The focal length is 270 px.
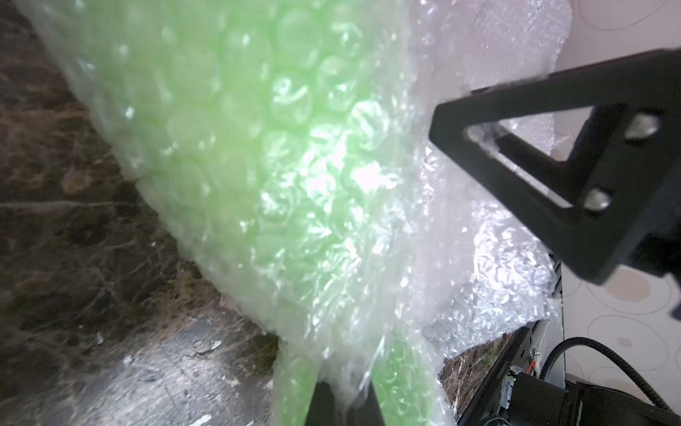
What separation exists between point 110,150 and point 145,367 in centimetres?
8.4

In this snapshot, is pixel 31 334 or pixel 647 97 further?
pixel 31 334

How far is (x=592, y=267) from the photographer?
88mm

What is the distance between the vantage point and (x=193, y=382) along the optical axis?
123mm

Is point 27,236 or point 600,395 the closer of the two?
point 27,236

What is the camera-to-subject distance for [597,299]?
1.686 feet

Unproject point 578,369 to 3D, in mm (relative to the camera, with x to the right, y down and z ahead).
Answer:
(510, 312, 565)

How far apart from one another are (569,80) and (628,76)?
0.50 inches

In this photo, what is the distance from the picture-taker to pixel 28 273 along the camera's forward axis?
0.09 m

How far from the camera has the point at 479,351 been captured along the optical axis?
12.28 inches

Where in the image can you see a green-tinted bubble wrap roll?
(278, 142)

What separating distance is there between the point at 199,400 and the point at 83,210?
0.302 ft

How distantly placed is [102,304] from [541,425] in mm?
421

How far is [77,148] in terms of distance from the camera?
0.320ft

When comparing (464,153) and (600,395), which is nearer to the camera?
(464,153)

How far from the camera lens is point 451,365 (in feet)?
0.88

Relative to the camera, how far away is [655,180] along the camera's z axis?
7.5 cm

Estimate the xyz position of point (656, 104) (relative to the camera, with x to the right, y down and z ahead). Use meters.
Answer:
(0.085, -0.027, 0.071)
